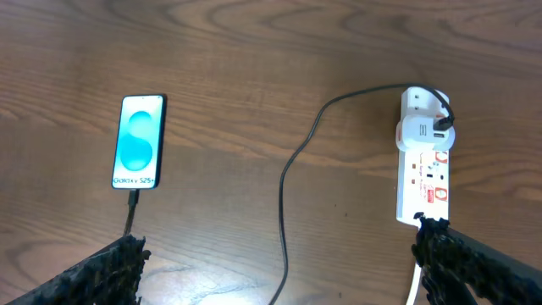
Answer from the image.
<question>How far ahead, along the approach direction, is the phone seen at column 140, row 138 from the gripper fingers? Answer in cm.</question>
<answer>34.1 centimeters</answer>
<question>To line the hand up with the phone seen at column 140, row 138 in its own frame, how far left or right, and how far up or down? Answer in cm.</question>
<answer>left 21.1 centimeters, down 9.5 centimeters</answer>
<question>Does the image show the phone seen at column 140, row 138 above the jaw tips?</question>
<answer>yes</answer>
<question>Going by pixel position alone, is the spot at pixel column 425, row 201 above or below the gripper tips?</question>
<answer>above</answer>
